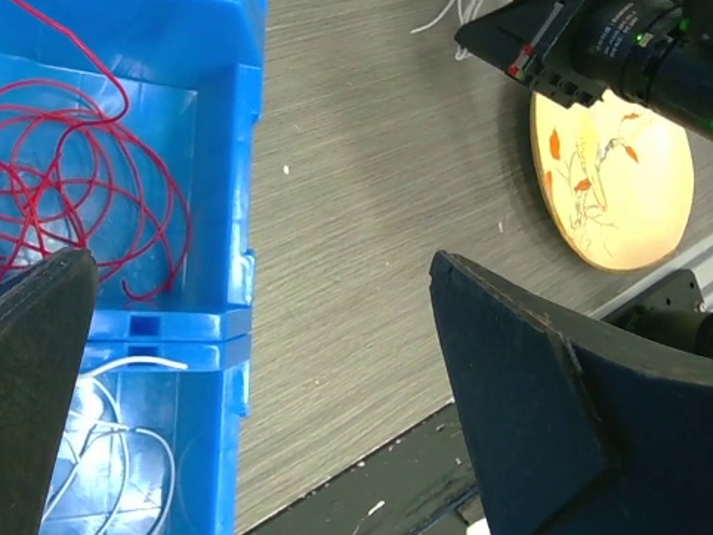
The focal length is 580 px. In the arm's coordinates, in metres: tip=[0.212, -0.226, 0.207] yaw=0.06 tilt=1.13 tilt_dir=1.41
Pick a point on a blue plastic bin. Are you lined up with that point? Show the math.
Blue plastic bin: at (196, 405)
Going straight down, the gripper lands at: (119, 290)
Offset right in the picture ~ 0.038 m
Offset up in the picture ~ -0.059 m
Picture right, in the arm's axes = (cos(yaw), sin(yaw)) = (cos(0.06), sin(0.06)) = (0.998, 0.060)
Picture up, in the arm's axes = (-sin(yaw), cos(yaw)) = (-0.060, 0.998)
Move = offset right * picture right + offset up * picture up = 0.038 * (0.998, 0.060) + (-0.059) * (-0.060, 0.998) = (0.041, -0.057) m
Goal = tip + move = (0.212, -0.226) + (0.041, -0.057) = (0.253, -0.283) m
Distance to move = sqrt(0.041**2 + (-0.057)**2) = 0.070 m
Lined up (within 0.02 m)? 0.070 >= 0.02, so no
